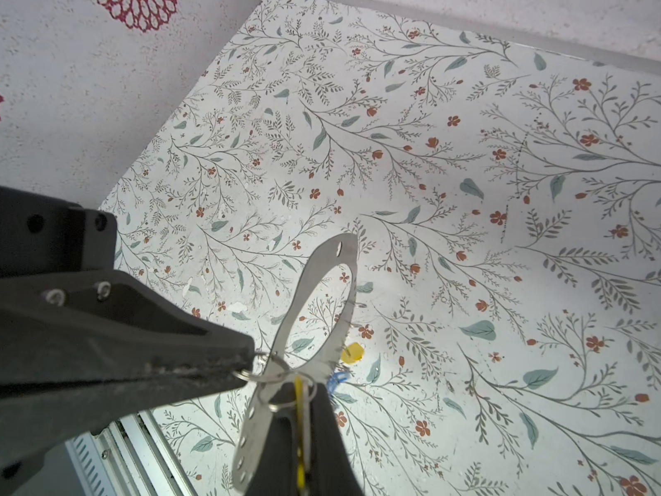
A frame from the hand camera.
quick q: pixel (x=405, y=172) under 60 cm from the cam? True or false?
true
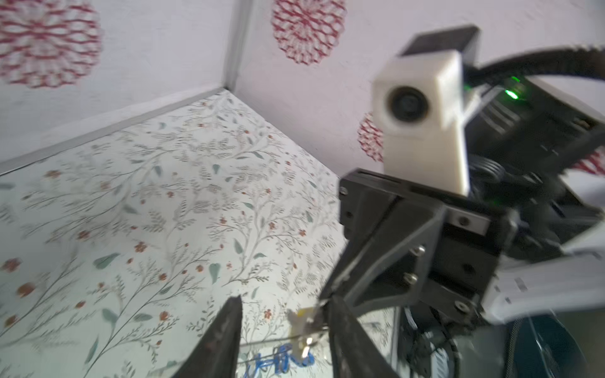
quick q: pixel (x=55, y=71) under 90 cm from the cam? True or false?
true
